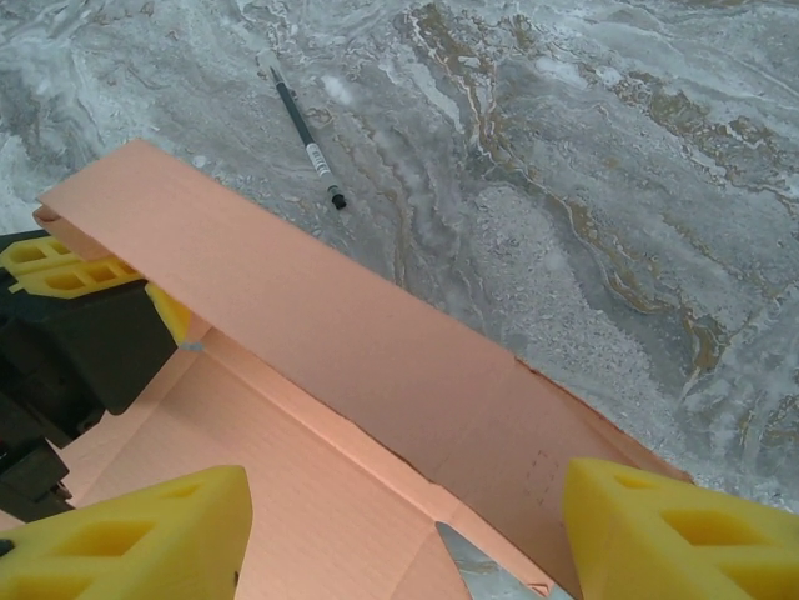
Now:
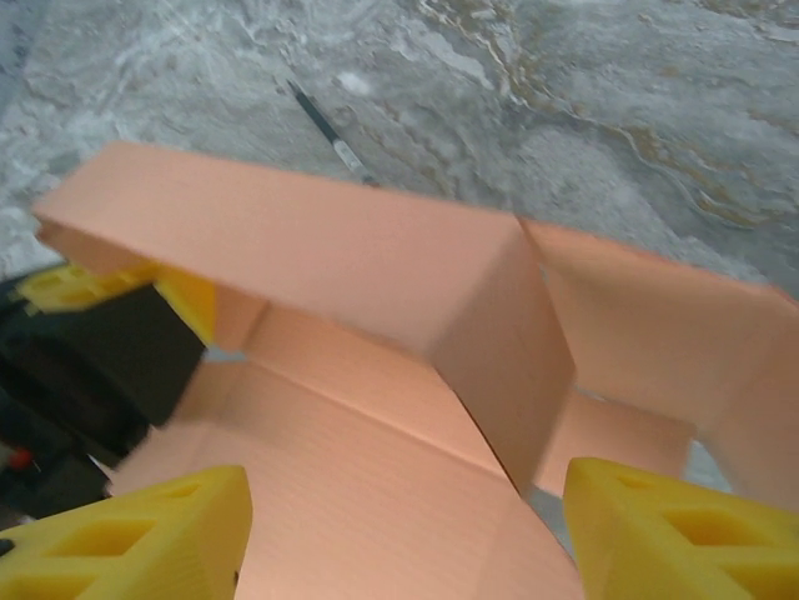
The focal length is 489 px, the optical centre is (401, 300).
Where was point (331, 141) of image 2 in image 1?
[304, 141]
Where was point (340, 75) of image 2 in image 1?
[324, 77]
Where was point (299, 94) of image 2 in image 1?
[279, 83]
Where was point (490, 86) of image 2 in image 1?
[461, 130]
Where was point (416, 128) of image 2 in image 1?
[387, 150]
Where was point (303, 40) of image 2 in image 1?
[294, 30]
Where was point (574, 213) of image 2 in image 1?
[511, 266]
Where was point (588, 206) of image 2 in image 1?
[523, 263]
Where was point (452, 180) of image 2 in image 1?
[411, 209]
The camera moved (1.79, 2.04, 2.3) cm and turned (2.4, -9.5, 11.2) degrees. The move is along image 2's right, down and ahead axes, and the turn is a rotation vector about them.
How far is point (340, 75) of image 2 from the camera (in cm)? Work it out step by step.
Same point in image 1: (324, 77)
Lens distortion: small
Without the rotation = (324, 77) rotated by (-2.4, 9.5, -11.2) degrees = (368, 116)
Disparity in y = 116 - 75 = 41 px
Pixels from centre = 116 - 300 = -184 px
Depth = (focal length * move down - pixels from centre * move ahead) / disparity = (489 * 2.04 - (-184) * 2.3) / 41 = (997.56 - (-423.2)) / 41 = 1420.76 / 41 = 34.7 cm
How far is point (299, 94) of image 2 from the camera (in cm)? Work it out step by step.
Same point in image 1: (279, 83)
Lens distortion: small
Without the rotation = (279, 83) rotated by (-2.4, 9.5, -11.2) degrees = (328, 132)
Disparity in y = 132 - 94 = 38 px
Pixels from centre = 132 - 300 = -168 px
Depth = (focal length * move down - pixels from centre * move ahead) / disparity = (489 * 2.04 - (-168) * 2.3) / 38 = (997.56 - (-386.4)) / 38 = 1383.96 / 38 = 36.4 cm
